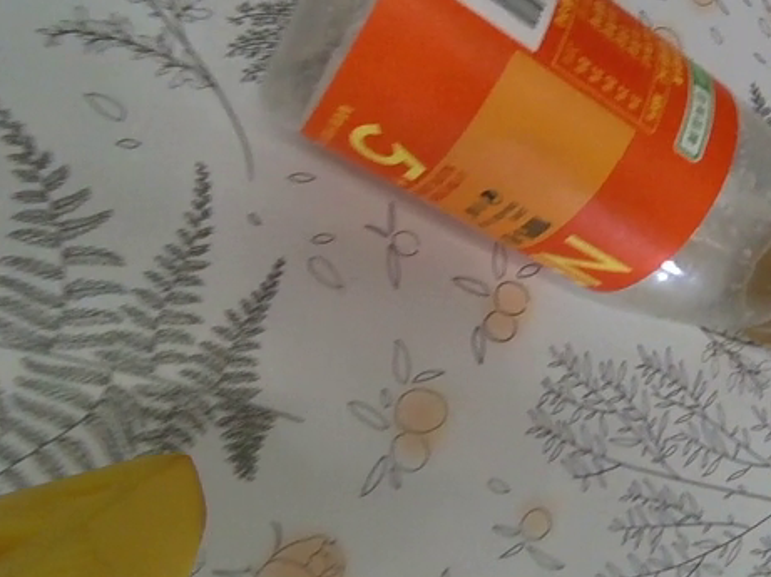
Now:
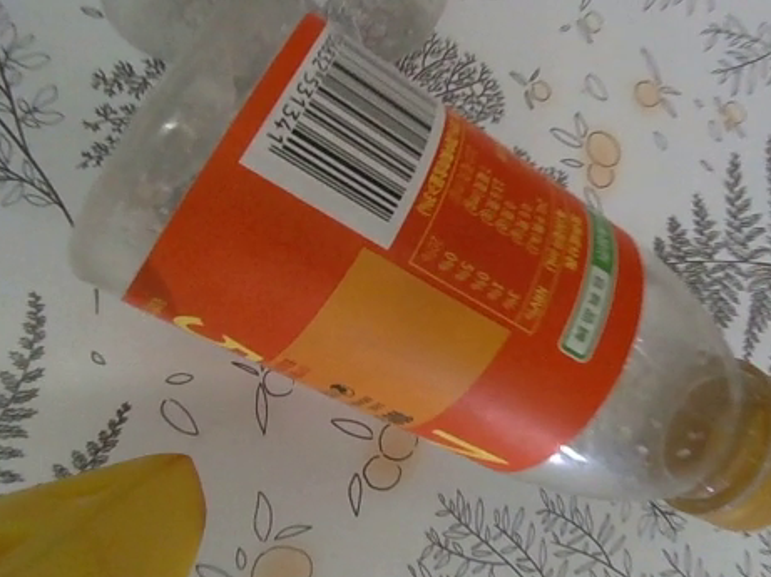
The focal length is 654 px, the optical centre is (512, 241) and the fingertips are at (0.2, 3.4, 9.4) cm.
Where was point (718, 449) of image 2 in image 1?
out of view
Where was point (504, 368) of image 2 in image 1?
[631, 162]
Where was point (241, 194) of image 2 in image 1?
[418, 2]
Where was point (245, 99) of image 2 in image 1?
out of view
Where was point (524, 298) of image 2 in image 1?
[644, 102]
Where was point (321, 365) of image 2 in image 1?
[477, 168]
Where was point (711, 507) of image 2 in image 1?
out of view
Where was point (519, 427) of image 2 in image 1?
[643, 224]
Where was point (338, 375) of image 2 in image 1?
[490, 178]
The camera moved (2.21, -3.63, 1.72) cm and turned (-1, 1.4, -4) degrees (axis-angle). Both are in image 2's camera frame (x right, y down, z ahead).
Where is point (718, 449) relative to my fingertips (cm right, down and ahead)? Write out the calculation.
In image 1: out of view, so can't triangulate
Depth by eye ≈ 13.9 cm
Right of the camera = (x − centre x) × depth / focal length = (718 − 512) × 13.9 / 654 = 4.4 cm
Down from the camera = (y − centre y) × depth / focal length = (449 − 241) × 13.9 / 654 = 4.4 cm
From the fingertips = (right, down, depth) − fingertips = (4.4, 4.4, 13.9) − (0.2, 3.4, 9.4) = (4.2, 1.0, 4.5) cm
Would closing now pinch that exact spot? no
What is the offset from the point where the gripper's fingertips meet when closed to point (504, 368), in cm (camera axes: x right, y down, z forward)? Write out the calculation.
In image 1: (631, 162)
Lens distortion: small
Corrected for the turn = (631, 162) rotated by (1, -1.4, 4) degrees = (620, 159)
Shift in y = 159 − 368 = -209 px
Pixels from centre = 159 − 241 = -82 px
Depth = (focal length × move down − pixels from centre × move ahead) / shift = (654 × (-3.63) − (-82) × 1.72) / (-209) = (-2374.02 − (-141.04)) / (-209) = -2232.98 / (-209) = 10.7 cm
Right of the camera = (x − centre x) × depth / focal length = (504 − 512) × 10.7 / 654 = -0.1 cm
Down from the camera = (y − centre y) × depth / focal length = (368 − 241) × 10.7 / 654 = 2.1 cm
From the fingertips = (right, down, depth) − fingertips = (-0.1, 2.1, 10.7) − (0.2, 3.4, 9.4) = (-0.3, -1.3, 1.3) cm
Would closing now pinch that exact spot? no
